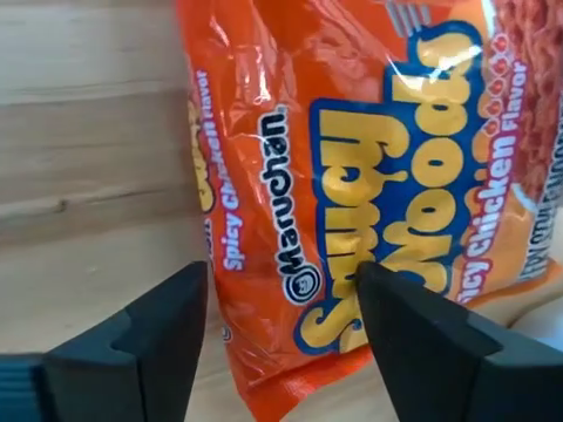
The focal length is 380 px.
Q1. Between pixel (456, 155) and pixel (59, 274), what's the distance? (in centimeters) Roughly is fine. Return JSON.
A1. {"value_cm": 11}

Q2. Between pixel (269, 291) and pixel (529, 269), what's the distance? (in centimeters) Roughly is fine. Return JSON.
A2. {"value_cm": 9}

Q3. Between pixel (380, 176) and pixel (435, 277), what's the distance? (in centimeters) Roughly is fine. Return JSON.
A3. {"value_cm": 4}

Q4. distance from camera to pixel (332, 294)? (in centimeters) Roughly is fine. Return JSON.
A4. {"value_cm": 10}

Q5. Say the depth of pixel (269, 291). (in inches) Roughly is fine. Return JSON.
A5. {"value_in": 4}

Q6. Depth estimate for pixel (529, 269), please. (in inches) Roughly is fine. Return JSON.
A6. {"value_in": 5}

